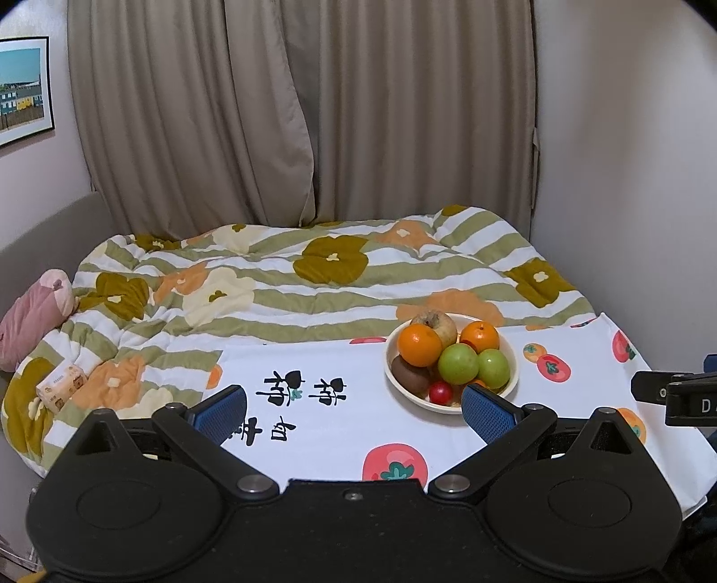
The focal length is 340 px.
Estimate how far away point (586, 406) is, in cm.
38.9
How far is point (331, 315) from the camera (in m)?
0.924
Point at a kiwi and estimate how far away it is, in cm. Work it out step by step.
Position in the image: (414, 379)
Opposite edges: (391, 366), (429, 386)
Size in the image = √((429 - 391)² + (386 - 366)²) = 43 px
True size ≈ 5.8 cm
Distance from the camera = focal length · true size / size in the image = 340 · 5.8 / 43 = 45.9 cm
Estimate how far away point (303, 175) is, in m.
1.215
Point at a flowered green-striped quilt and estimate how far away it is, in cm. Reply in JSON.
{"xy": [160, 306], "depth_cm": 99.0}
